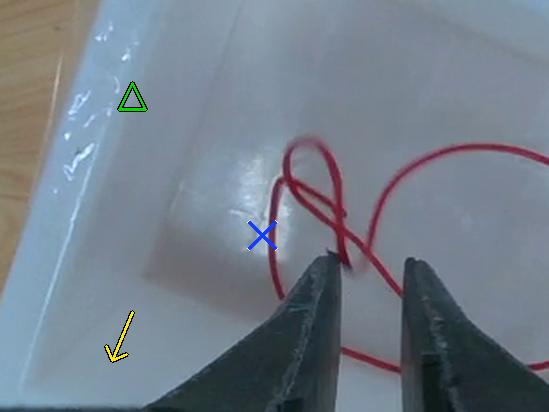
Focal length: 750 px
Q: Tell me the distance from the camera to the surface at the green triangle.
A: 140 millimeters
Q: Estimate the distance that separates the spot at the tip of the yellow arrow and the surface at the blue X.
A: 59 millimeters
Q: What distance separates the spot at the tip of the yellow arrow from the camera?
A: 229 millimeters
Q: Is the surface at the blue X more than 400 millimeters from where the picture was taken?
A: No
